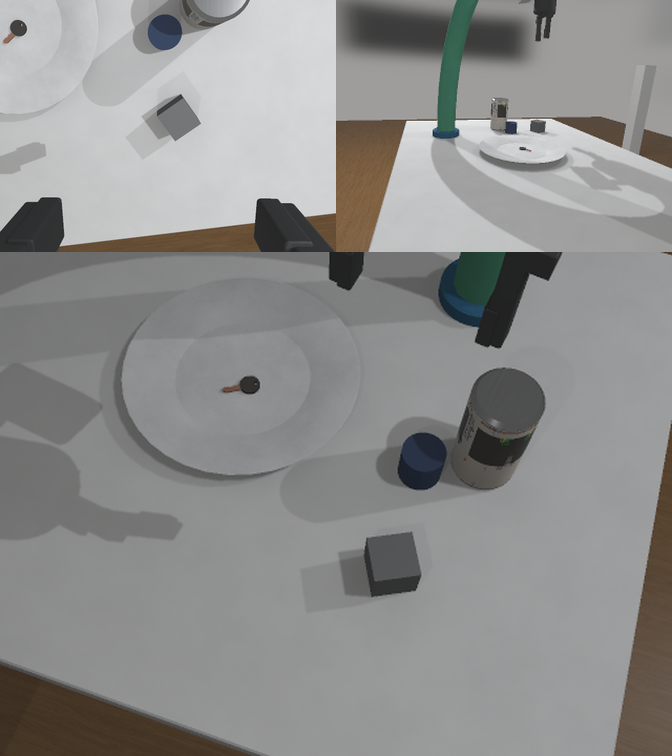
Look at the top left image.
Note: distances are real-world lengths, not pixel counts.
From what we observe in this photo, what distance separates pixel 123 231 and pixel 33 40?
0.32 metres

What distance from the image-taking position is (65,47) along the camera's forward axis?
43.1 centimetres

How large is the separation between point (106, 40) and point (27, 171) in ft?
0.77

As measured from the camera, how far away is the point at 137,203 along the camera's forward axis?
0.50 metres

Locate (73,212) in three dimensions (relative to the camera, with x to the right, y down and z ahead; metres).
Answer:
(-0.151, 0.138, 0.497)

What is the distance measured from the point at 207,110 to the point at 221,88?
3.8cm

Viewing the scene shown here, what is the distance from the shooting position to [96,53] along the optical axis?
442 mm

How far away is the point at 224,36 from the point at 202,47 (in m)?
0.04

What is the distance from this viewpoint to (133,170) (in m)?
0.48

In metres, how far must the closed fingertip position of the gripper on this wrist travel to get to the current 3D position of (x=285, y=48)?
0.39

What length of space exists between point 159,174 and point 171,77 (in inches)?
5.87

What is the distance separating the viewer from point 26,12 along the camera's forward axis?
0.42 metres

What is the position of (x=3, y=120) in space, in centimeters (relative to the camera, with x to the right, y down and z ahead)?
(-24.5, -0.8, 46.0)

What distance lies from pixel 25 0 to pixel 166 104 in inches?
9.45

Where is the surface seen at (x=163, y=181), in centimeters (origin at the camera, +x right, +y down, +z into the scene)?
(-0.7, 8.7, 49.0)

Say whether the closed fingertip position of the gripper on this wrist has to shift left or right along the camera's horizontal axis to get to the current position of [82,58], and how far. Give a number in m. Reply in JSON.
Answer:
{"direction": "left", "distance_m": 0.114}

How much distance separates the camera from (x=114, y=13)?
1.412ft

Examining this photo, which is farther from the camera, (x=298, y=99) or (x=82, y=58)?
(x=298, y=99)

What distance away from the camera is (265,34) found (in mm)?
443

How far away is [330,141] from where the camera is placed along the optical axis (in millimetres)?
482

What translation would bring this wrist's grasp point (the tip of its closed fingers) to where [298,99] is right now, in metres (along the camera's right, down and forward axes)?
(0.193, -0.076, 0.339)

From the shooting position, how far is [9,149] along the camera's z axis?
0.47 meters
